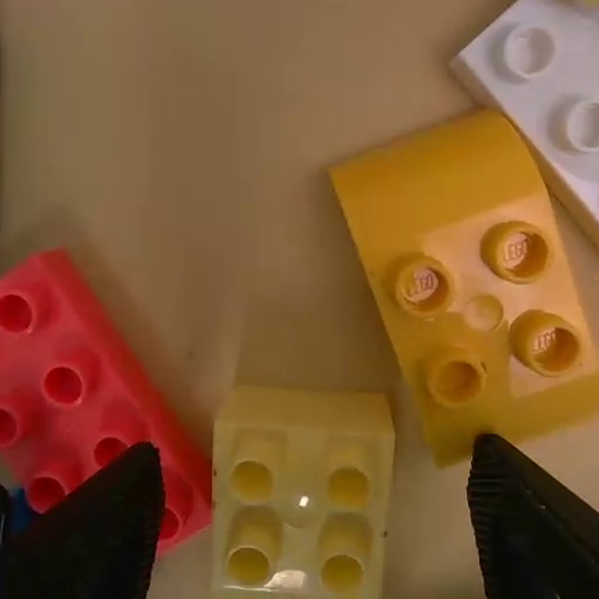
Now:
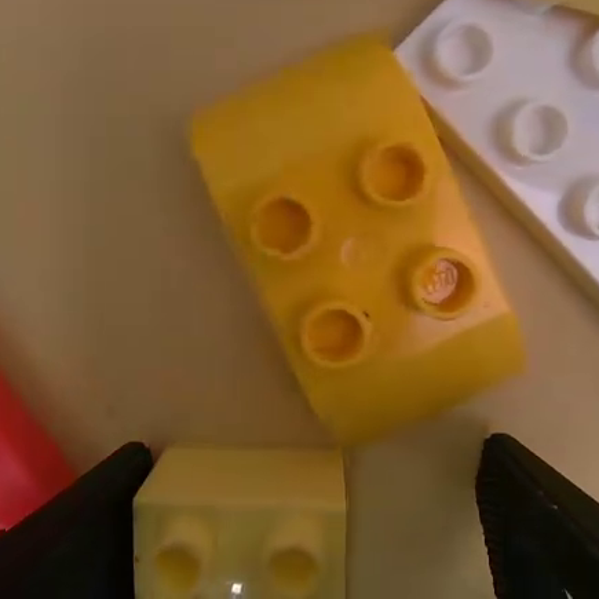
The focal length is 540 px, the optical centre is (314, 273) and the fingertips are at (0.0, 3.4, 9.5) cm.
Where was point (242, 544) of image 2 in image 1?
[307, 463]
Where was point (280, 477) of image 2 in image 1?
[337, 411]
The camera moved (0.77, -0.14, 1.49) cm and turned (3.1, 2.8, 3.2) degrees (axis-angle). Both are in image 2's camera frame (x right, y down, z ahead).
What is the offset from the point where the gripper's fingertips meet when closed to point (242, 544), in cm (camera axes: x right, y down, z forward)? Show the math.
In image 1: (307, 463)
Lens distortion: small
Without the rotation = (307, 463) rotated by (-3.1, -2.8, -3.2) degrees = (292, 498)
Shift in x = 292 − 242 = 50 px
Pixels from centre = 292 − 314 = -22 px
Depth = (focal length × move right − pixels from centre × move ahead) ÷ shift = (540 × 0.77 − (-22) × 1.49) ÷ 50 = (415.8 − (-32.78)) ÷ 50 = 448.58 ÷ 50 = 9.0 cm
Right of the camera = (x − centre x) × depth ÷ focal length = (242 − 314) × 9.0 ÷ 540 = -1.2 cm
Down from the camera = (y − centre y) × depth ÷ focal length = (544 − 273) × 9.0 ÷ 540 = 4.5 cm
Offset = (right, down, depth) − fingertips = (-1.2, 4.5, 9.0) − (0.0, 3.4, 9.5) = (-1.2, 1.1, -0.5) cm
Between the fingers? yes
